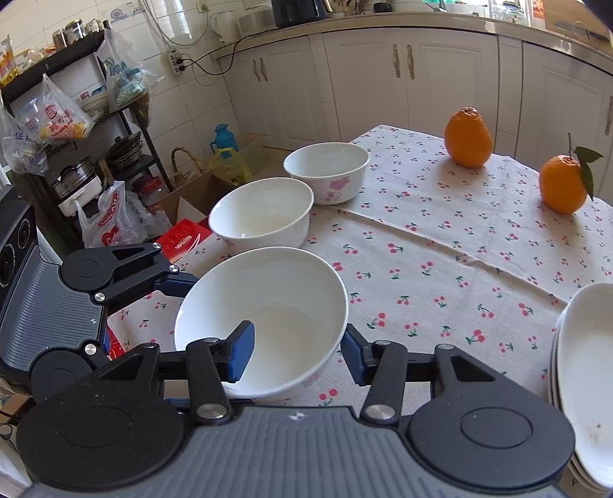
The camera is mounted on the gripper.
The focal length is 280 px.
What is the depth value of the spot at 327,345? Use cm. About 15.2 centimeters.
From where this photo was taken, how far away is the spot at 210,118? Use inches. I'd estimate 63.8 inches.
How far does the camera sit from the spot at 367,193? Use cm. It's 36.1 centimeters away.
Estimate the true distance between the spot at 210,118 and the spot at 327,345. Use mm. ~1854 millimeters
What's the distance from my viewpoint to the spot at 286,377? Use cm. It's about 16.2 centimeters away.
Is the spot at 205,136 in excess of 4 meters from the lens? No.
